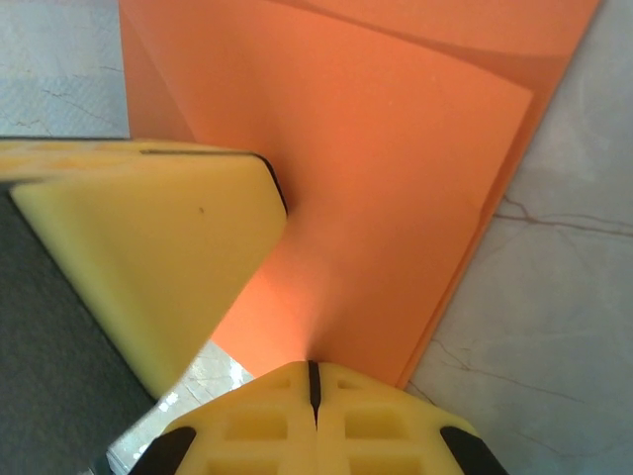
- What is the direct line distance between pixel x=327, y=381 and pixel x=33, y=56 (millimeters)?
- approximately 137 mm
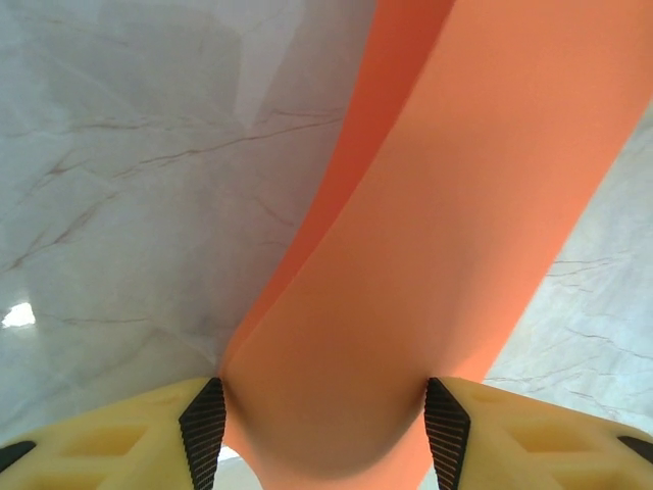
- What is the direct line distance between pixel x=21, y=126 and pixel x=367, y=300 (millimeters)?
- approximately 72 mm
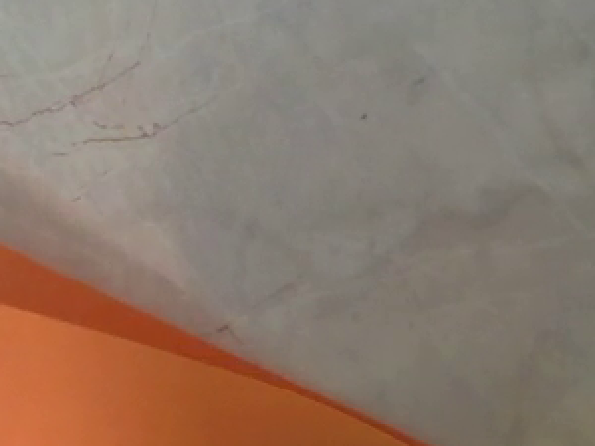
- What is the direct line distance between pixel x=288, y=234 and pixel x=415, y=193 (millimeters)?
- approximately 15 mm
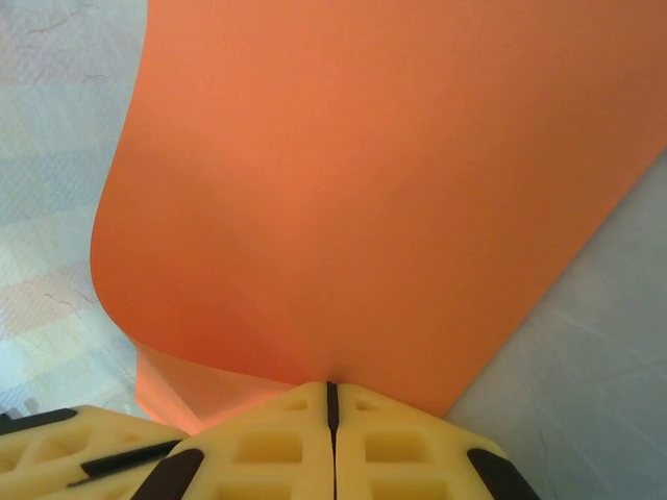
- What is the direct line distance between pixel x=22, y=283 and pixel x=448, y=310 (millimeters)?
- approximately 237 mm
